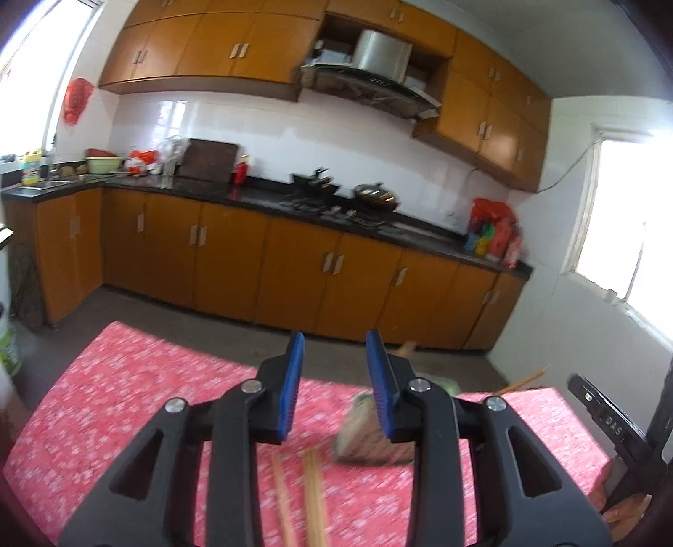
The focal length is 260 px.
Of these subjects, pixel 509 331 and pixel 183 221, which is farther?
pixel 509 331

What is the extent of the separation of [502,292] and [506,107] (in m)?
1.413

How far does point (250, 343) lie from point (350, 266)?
71.3 cm

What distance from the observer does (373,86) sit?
1.182 meters

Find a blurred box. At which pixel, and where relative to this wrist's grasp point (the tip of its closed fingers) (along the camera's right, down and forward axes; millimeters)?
(365, 438), offset (36, 158, 130)

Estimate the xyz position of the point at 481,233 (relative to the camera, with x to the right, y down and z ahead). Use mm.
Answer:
(1210, -340, 1881)

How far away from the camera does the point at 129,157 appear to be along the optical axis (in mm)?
1310

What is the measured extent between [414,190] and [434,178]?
0.671 ft

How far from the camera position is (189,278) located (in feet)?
4.315

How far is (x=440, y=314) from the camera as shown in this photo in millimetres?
1616

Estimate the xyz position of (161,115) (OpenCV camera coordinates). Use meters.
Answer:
(-1.344, -1.231, 1.374)

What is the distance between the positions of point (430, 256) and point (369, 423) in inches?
52.51

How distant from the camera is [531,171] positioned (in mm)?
1509

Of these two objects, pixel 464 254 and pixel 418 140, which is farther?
pixel 418 140

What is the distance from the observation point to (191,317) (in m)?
1.405

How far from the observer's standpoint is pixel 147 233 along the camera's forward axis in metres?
1.176

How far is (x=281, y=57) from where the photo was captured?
1.081 m

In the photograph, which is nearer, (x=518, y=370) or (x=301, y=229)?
(x=301, y=229)

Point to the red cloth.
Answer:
(125, 399)
